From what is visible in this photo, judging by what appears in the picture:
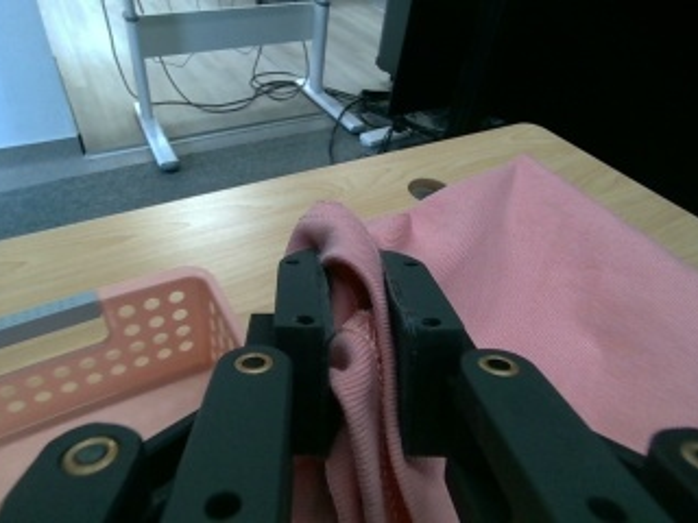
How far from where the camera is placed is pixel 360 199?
1.636 feet

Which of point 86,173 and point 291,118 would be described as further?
point 291,118

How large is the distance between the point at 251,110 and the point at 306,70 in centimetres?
48.3

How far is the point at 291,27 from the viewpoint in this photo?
183.5 centimetres

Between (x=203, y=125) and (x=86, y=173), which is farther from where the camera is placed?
(x=203, y=125)

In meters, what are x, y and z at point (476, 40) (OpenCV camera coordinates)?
(0.390, -0.683, 1.489)

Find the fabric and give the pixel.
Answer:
(544, 271)

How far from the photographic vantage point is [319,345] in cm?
7.8

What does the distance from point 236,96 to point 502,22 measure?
1.11 meters

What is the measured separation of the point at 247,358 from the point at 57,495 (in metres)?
0.03

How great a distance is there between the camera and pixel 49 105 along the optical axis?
1.42 metres

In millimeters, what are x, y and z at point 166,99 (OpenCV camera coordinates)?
(-770, -688, 1927)

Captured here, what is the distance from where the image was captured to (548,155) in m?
0.62

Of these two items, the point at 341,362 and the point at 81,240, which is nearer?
the point at 341,362

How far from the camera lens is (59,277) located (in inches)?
14.38

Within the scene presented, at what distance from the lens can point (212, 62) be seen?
226.1cm

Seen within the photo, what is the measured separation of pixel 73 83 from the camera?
1.93m

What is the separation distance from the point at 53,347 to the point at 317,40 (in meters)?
1.88
